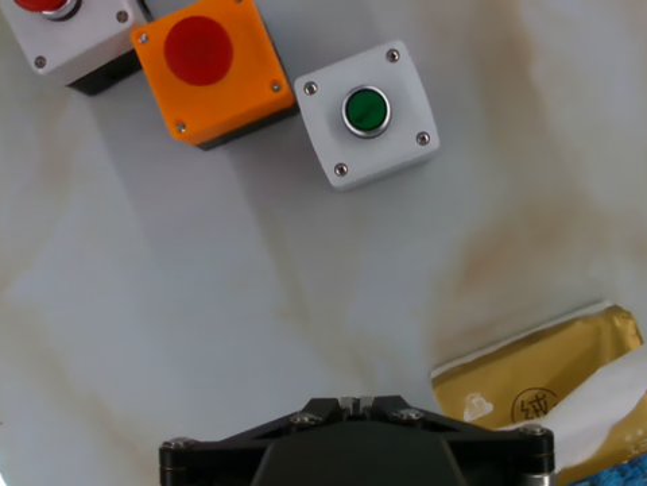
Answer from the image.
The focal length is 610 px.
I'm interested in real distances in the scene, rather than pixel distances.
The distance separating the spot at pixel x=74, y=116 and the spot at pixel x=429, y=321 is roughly 30 cm.
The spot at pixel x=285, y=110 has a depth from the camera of 42 cm.
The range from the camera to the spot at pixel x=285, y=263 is 45 cm.
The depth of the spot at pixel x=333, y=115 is 37 cm.
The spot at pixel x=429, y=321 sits 44 cm from the camera.
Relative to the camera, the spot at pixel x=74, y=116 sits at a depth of 46 cm.
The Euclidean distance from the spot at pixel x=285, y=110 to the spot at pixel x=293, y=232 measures 9 cm.
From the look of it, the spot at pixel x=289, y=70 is 45 cm from the camera.
